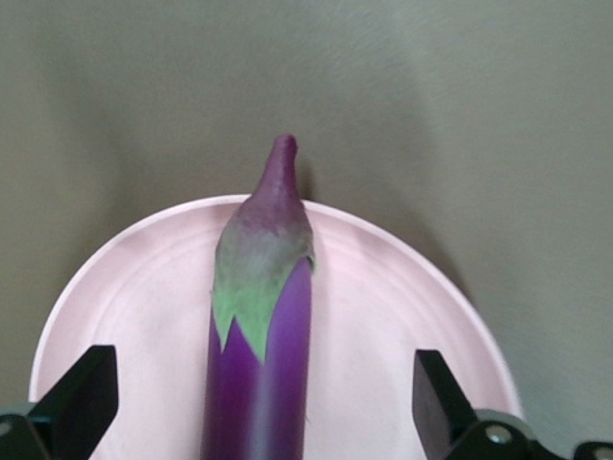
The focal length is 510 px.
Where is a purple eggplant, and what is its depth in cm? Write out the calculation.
Pixel: (260, 319)
Edge pixels: (211, 312), (310, 319)
Apparent size = √((310 − 211)² + (319 − 312)²) = 99 px
Physical size ≈ 3.2 cm
Distance from the camera = focal length × physical size ÷ apparent size = 510 × 3.2 ÷ 99 = 16.5 cm
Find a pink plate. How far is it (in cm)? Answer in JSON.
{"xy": [139, 298], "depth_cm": 21.5}
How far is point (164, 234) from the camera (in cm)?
20.1
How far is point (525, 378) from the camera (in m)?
0.203
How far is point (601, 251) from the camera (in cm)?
19.3
